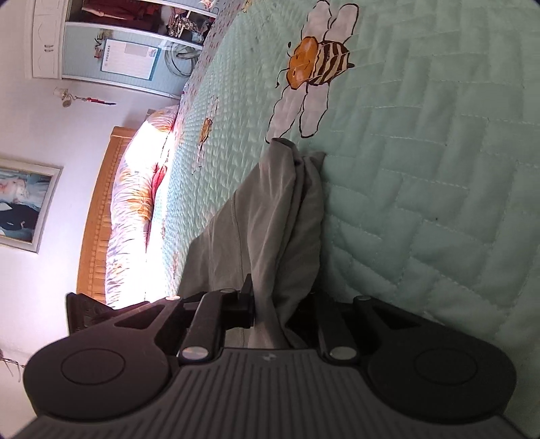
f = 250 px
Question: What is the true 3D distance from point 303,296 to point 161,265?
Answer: 865 millimeters

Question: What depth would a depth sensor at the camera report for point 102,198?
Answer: 1548 millimeters

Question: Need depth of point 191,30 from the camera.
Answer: 1835 millimeters

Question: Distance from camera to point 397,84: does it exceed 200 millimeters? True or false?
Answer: false

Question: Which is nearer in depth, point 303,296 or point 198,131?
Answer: point 303,296

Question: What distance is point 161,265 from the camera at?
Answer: 851 millimeters

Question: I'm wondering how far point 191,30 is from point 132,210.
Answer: 1886 millimeters

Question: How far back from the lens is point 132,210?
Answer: 1230 millimeters

